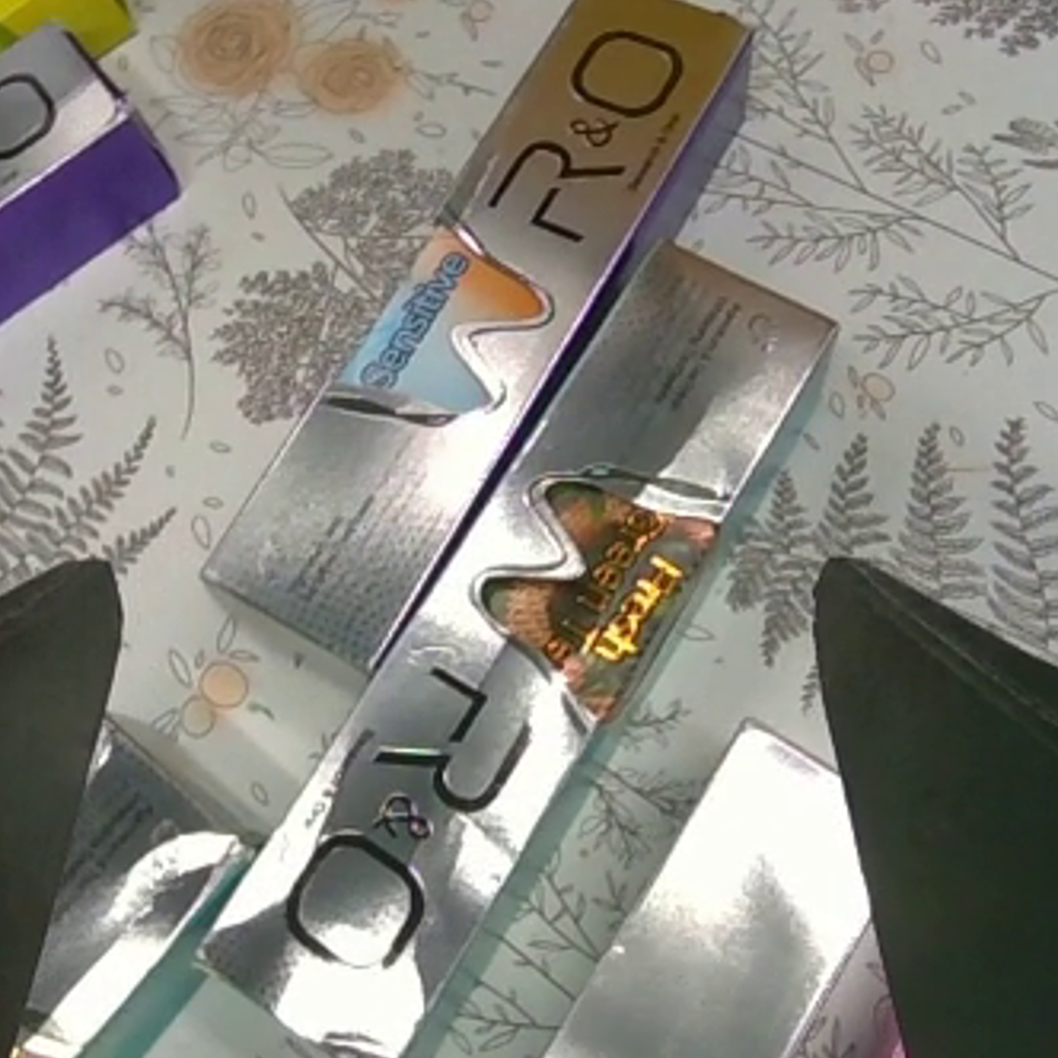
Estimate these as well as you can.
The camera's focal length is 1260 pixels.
[INFO] the silver toothpaste box at column 546, row 623 width, estimated (metres): 0.047
[INFO] the silver toothpaste box at column 546, row 623 length (metres): 0.183
[INFO] the silver toothpaste box at column 546, row 623 distance from viewpoint (metres): 0.263
